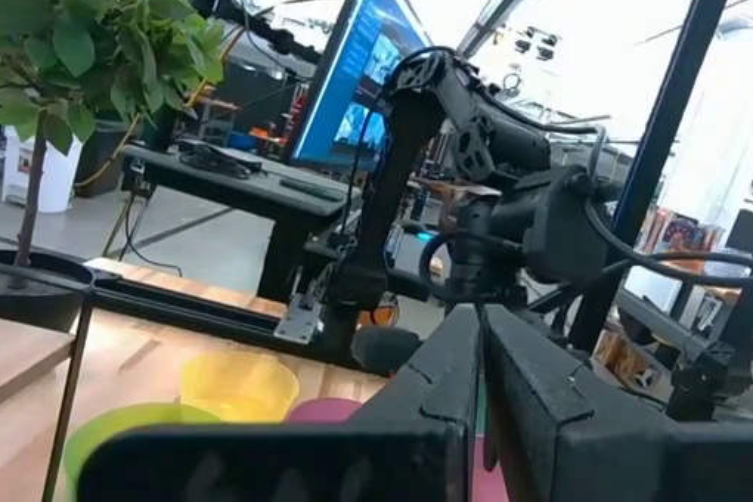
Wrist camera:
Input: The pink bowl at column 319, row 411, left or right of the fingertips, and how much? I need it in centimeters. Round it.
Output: Left by 13 centimeters.
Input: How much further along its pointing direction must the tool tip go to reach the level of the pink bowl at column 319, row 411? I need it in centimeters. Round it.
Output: ~31 centimeters.
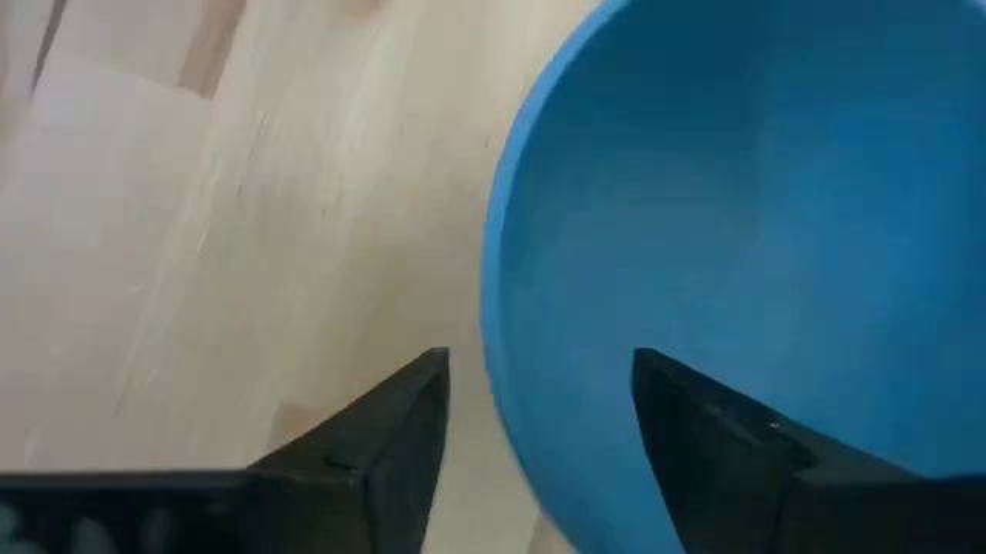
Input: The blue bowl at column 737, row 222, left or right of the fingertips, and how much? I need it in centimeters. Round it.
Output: Right by 7 centimeters.
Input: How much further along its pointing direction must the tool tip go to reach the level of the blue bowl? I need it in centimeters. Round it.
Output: ~6 centimeters.
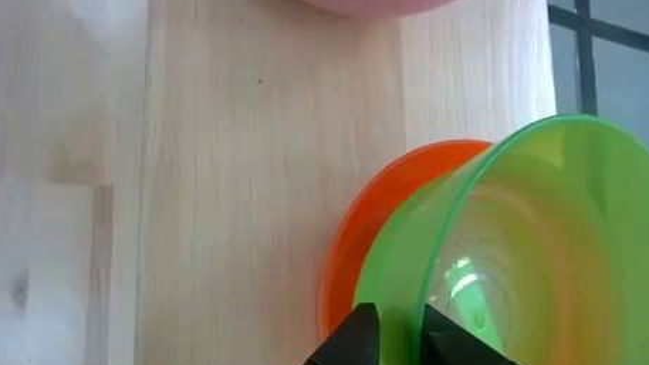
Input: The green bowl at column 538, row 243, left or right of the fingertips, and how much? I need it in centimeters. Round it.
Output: Right by 5 centimeters.
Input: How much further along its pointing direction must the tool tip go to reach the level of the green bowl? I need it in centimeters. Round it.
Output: ~5 centimeters.
